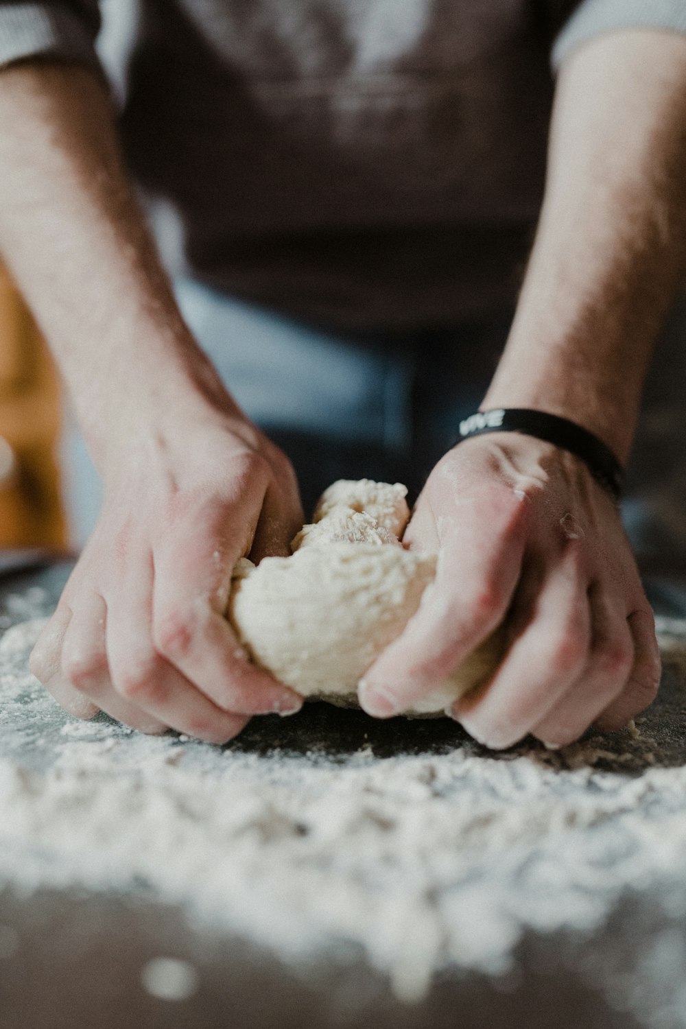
Query: Quick question, how long is the black wristband seen at (554,436)? Report lengths in millimeters.
Result: close to 78 mm
Query: If I'm looking through this camera, how far away is the black wristband seen at (554,436)? Report lengths in millimeters.
Result: 545 mm or so.
